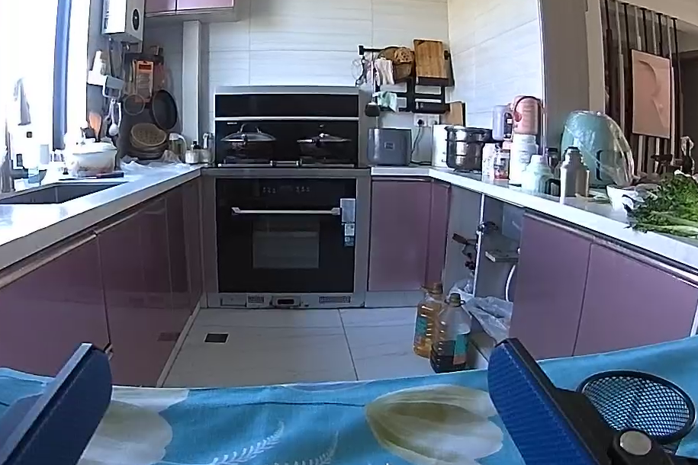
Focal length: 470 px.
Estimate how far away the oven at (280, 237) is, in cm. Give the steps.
Real size ≈ 88.3 cm
Edge pixels: (206, 237), (368, 237)
Apparent size = 368 - 206 = 162 px
Distance from the camera = focal length * real size / apparent size = 470 * 88.3 / 162 = 256.2 cm
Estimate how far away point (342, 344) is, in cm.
217.4
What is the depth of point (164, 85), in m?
2.880
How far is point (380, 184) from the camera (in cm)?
250.7
